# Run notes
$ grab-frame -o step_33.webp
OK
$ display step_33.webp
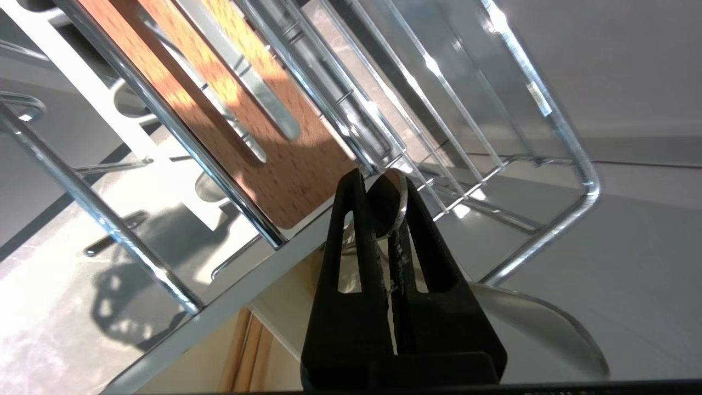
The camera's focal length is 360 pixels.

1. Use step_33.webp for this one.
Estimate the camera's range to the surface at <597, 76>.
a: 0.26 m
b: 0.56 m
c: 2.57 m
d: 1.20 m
a
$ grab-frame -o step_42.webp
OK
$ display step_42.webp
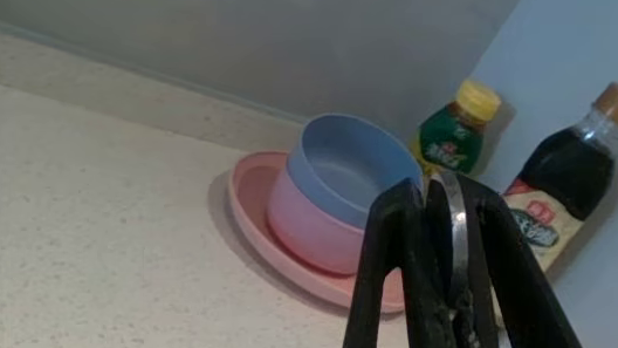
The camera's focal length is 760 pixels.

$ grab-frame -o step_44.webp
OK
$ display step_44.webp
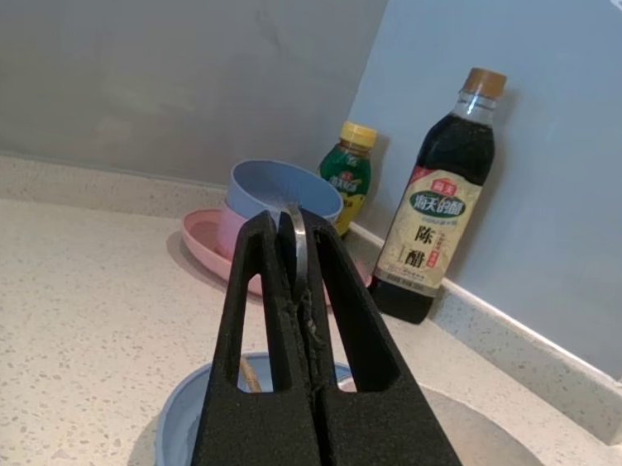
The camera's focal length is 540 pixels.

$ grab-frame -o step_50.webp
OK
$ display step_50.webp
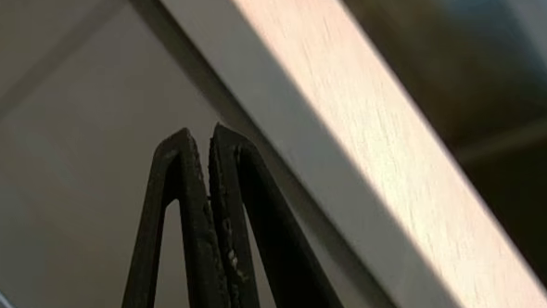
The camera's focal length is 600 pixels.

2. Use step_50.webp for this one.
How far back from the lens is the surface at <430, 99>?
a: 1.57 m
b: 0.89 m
b
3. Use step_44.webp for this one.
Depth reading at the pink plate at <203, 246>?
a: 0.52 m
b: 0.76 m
a
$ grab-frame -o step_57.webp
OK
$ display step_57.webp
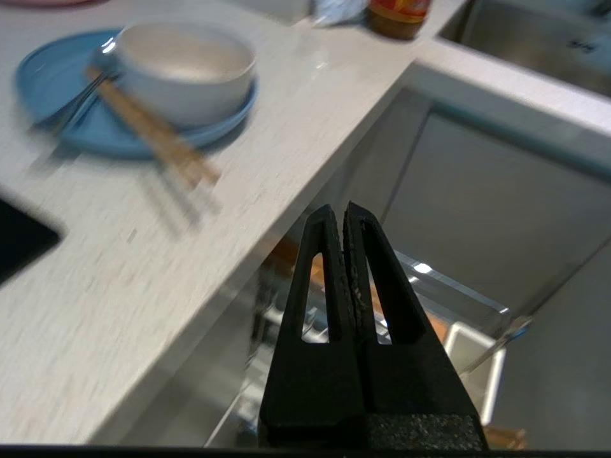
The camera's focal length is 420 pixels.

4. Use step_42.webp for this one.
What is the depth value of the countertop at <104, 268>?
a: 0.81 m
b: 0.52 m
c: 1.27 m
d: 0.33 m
b
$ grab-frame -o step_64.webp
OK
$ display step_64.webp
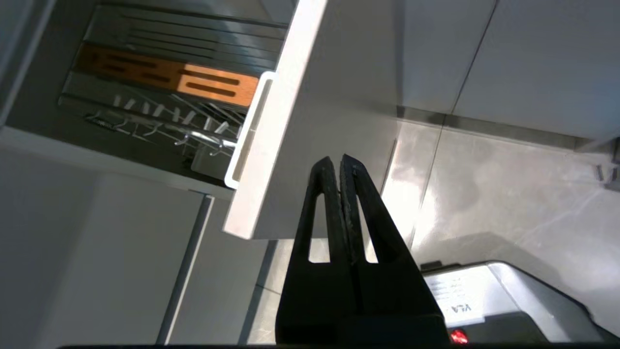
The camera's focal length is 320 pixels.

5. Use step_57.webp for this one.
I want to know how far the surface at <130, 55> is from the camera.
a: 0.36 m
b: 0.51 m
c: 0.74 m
a
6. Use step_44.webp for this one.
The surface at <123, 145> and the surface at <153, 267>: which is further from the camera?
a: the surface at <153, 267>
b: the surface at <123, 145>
b
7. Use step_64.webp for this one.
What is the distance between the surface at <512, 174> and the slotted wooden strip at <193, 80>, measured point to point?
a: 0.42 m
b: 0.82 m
b
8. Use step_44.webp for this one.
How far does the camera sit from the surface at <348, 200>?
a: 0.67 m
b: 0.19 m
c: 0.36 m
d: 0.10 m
a
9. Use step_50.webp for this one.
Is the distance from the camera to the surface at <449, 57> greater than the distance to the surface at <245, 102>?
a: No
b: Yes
b
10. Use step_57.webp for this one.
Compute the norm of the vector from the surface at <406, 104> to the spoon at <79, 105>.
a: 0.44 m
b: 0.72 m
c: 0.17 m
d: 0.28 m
a
